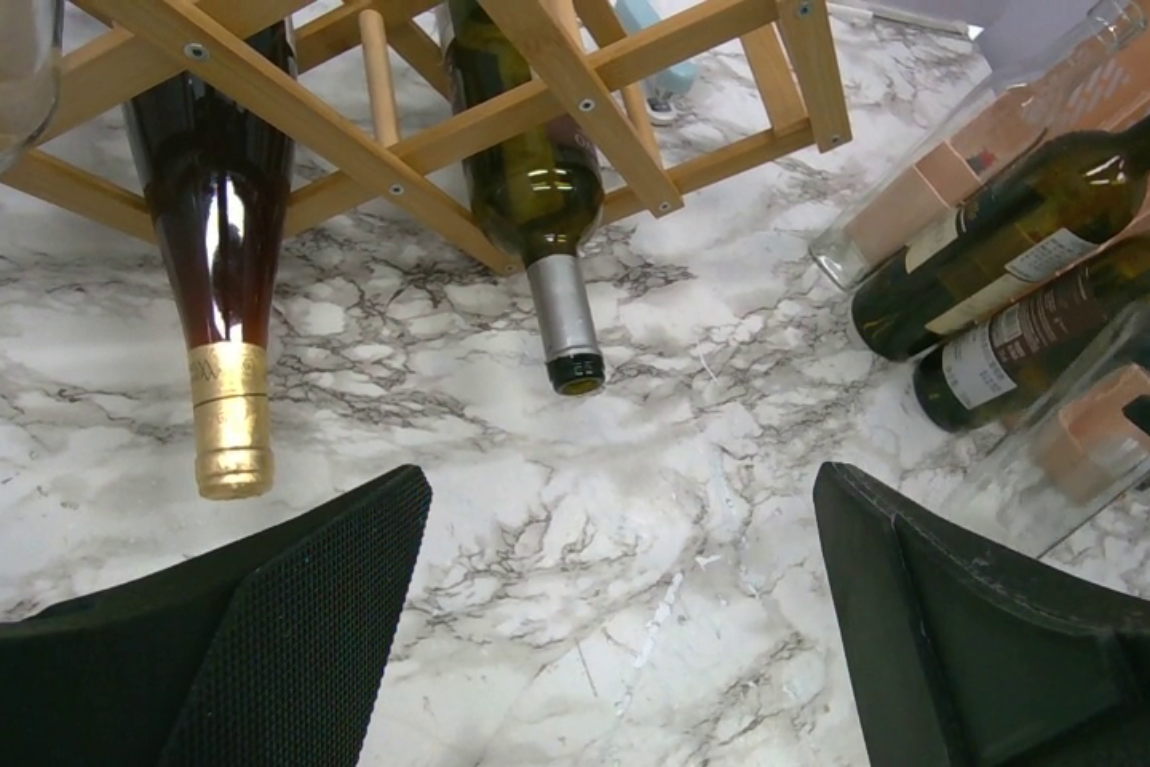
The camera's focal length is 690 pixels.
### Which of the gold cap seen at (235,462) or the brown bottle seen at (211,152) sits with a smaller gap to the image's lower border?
The gold cap.

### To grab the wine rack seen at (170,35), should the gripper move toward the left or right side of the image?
Left.

